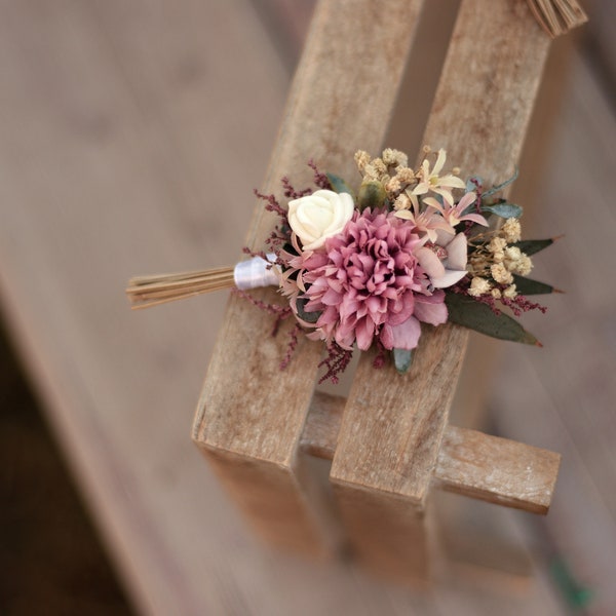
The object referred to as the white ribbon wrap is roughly 1.5 cm long.
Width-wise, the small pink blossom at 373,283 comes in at 4.4 cm.
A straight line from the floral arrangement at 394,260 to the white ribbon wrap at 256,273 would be 5.6 cm long.
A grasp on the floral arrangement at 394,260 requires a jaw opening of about 7.0 cm.
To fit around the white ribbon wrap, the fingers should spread 1.0 cm.
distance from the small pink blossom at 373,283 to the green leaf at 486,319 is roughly 4.6 cm
